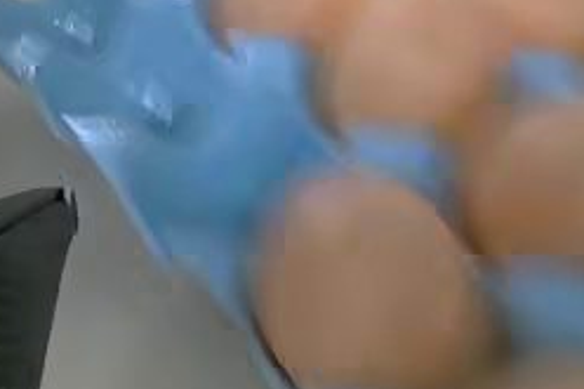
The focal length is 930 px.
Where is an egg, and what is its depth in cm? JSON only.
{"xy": [363, 288], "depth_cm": 15.9}
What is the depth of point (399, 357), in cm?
15.5
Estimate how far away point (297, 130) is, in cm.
21.3
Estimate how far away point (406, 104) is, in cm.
21.7
